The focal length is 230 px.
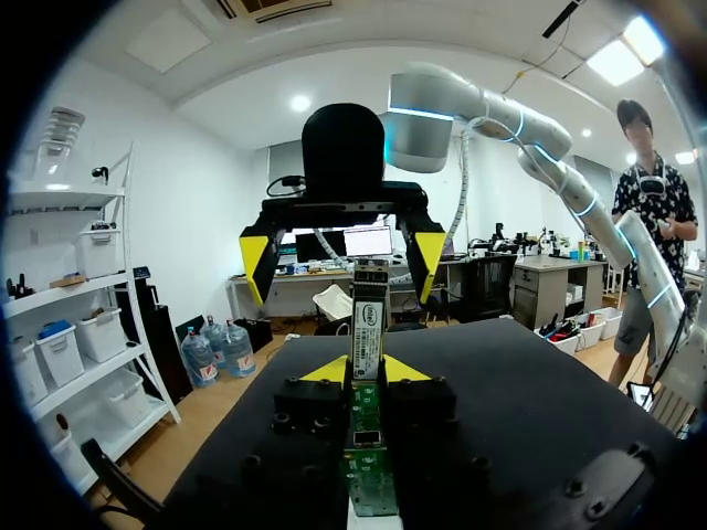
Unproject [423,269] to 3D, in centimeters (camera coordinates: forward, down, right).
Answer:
(11.8, 0.0, 3.1)

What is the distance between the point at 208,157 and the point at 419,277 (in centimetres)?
291.7

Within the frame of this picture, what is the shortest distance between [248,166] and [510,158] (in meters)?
3.854

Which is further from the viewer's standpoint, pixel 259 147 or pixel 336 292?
pixel 259 147

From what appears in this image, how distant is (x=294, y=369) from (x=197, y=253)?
219.7 cm

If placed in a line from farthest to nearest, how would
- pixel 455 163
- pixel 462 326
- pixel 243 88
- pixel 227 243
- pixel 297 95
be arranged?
pixel 455 163 > pixel 227 243 > pixel 297 95 > pixel 243 88 > pixel 462 326

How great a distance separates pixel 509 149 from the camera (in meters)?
2.595

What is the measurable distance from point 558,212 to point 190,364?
14.849 feet

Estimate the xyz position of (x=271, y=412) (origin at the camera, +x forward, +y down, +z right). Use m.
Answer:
(0.318, 0.242, -0.158)

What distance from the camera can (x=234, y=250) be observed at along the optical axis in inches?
103.23

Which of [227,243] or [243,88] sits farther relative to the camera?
[227,243]

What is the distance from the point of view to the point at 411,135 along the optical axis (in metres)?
0.272

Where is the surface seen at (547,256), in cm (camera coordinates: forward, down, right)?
(211.1, -15.6, 215.4)

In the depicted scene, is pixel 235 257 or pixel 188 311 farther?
pixel 235 257

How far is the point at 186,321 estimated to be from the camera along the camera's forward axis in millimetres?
1714

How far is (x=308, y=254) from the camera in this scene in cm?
283.2

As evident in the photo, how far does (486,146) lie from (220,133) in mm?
3573

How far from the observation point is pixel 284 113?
80.84 inches

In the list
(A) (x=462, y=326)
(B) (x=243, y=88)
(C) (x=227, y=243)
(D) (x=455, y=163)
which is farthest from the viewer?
(D) (x=455, y=163)

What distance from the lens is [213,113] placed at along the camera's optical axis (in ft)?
5.299

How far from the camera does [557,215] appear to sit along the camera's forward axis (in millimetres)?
2384

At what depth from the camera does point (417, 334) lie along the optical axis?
621 millimetres

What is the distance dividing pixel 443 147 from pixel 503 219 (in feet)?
10.363
